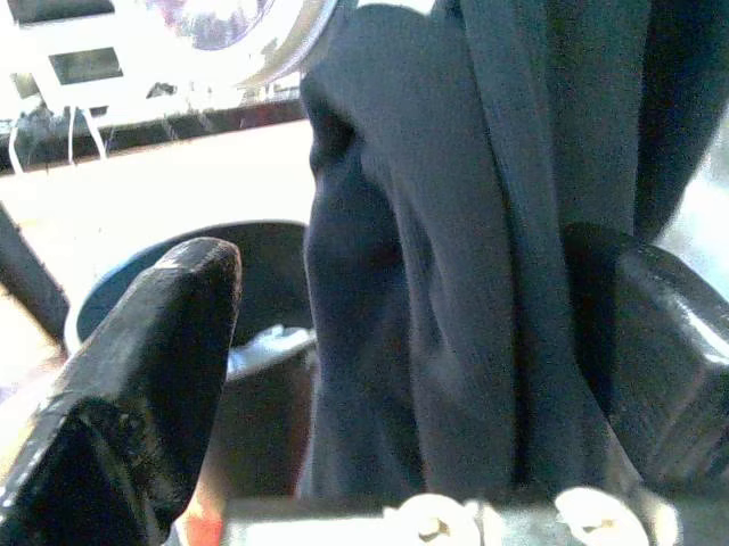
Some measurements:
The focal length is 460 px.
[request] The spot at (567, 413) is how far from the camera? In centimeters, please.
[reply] 8.3 centimeters.
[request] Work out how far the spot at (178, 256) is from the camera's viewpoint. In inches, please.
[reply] It's roughly 3.2 inches from the lens.
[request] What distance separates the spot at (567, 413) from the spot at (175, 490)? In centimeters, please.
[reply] Just about 6.7 centimeters.
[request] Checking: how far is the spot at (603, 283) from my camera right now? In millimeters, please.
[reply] I'd estimate 76 millimeters.
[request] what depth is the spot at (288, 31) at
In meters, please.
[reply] Depth: 0.330 meters.
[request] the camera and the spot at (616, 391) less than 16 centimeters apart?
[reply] Yes
